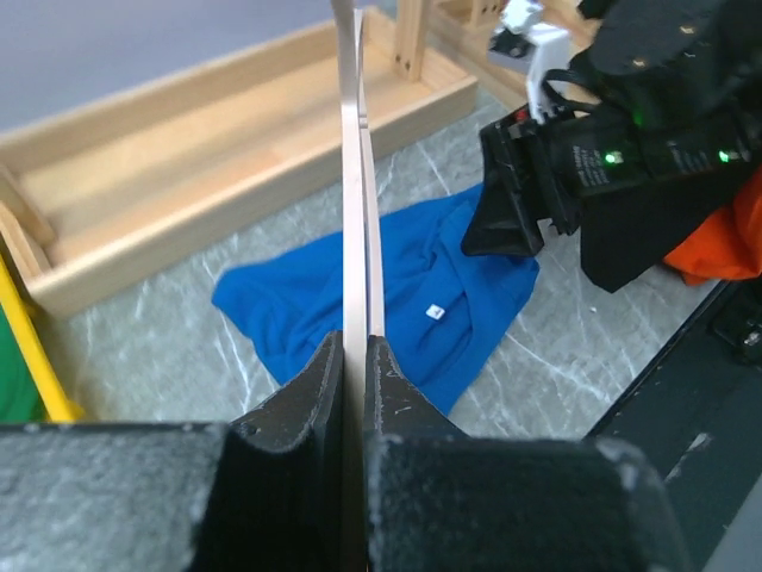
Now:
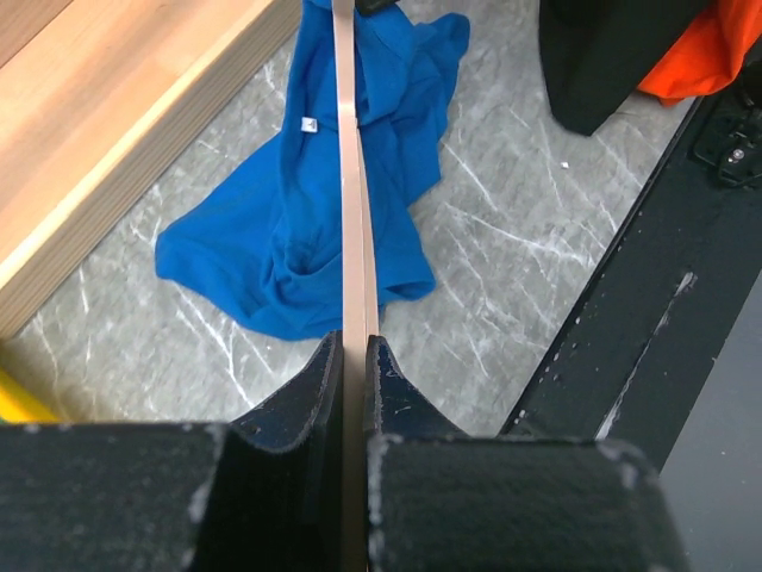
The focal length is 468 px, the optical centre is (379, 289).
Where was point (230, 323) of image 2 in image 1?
[259, 364]
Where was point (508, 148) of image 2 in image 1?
[545, 283]
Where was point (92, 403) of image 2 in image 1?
[105, 399]
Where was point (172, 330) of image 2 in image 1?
[204, 355]
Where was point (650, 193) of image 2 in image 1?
[670, 353]
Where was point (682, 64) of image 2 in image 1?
[708, 249]
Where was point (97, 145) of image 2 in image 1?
[200, 194]
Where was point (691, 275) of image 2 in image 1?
[704, 436]
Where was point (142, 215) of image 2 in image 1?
[215, 254]
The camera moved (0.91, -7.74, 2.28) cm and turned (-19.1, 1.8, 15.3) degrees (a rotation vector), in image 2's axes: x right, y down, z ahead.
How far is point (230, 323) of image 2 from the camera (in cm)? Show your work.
Match in image 1: (259, 364)
Lens distortion: small
Corrected for the turn = (259, 364) rotated by (19.1, -1.8, -15.3) degrees = (248, 240)
Parallax in y = 240 − 323 = -83 px
Pixels from centre = 240 − 289 = -49 px
Depth = (focal length × move down − pixels from centre × move ahead) ÷ parallax = (468 × (-7.74) − (-49) × 2.28) ÷ (-83) = (-3622.32 − (-111.72)) ÷ (-83) = -3510.6 ÷ (-83) = 42.3 cm
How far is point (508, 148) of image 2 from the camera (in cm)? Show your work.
Match in image 1: (545, 283)
Lens distortion: small
Corrected for the turn = (545, 283) rotated by (19.1, -1.8, -15.3) degrees = (511, 77)
Parallax in y = 77 − 148 = -71 px
Pixels from centre = 77 − 289 = -212 px
Depth = (focal length × move down − pixels from centre × move ahead) ÷ parallax = (468 × (-7.74) − (-212) × 2.28) ÷ (-71) = (-3622.32 − (-483.36)) ÷ (-71) = -3138.96 ÷ (-71) = 44.2 cm
